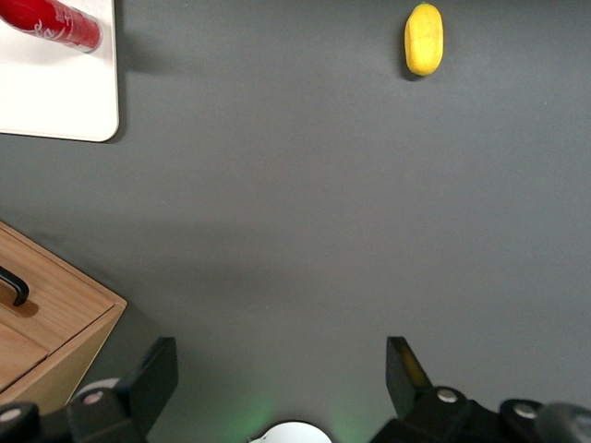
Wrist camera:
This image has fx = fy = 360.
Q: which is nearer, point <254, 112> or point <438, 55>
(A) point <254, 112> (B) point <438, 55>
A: (B)
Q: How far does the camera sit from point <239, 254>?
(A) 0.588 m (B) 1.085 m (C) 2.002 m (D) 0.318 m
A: (A)
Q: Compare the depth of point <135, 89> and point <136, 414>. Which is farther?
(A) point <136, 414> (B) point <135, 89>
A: (B)
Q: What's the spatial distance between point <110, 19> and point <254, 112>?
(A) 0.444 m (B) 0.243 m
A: (B)
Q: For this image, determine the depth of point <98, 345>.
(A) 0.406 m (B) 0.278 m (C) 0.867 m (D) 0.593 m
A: (D)
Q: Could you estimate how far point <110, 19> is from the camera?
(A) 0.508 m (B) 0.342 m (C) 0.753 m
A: (A)
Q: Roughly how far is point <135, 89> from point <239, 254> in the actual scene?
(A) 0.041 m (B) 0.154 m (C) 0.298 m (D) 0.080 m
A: (C)
